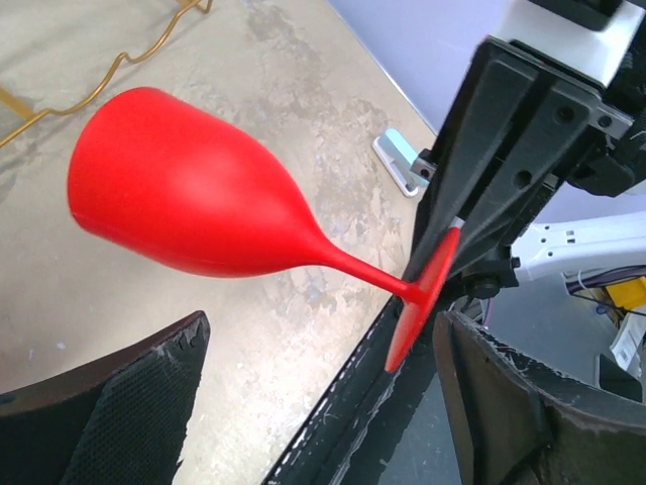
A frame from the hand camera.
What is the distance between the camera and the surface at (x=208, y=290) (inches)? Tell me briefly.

The surface at (x=208, y=290) sits 18.8 in from the camera.

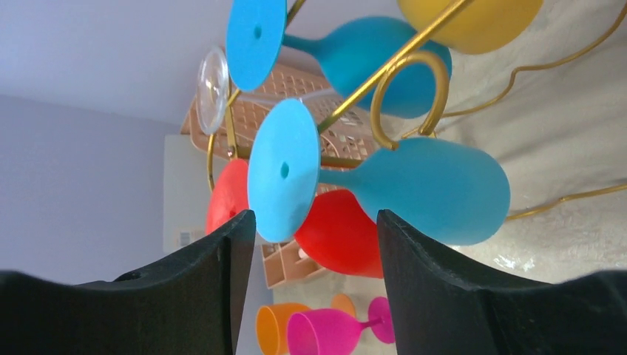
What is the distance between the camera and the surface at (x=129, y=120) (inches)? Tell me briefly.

The surface at (x=129, y=120) sits 30.2 in from the camera.

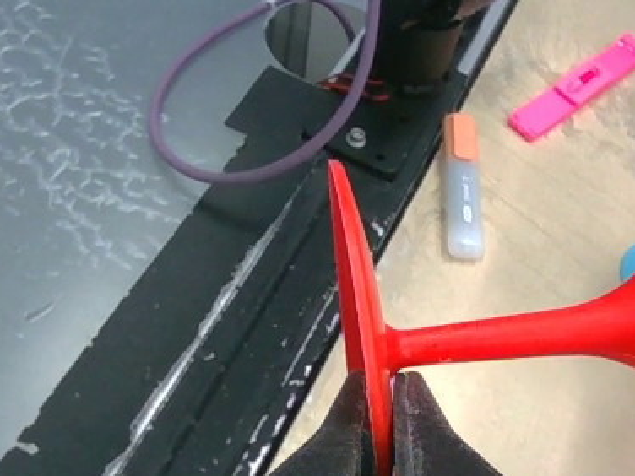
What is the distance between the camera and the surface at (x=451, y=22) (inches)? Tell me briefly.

The surface at (x=451, y=22) sits 18.5 in from the camera.

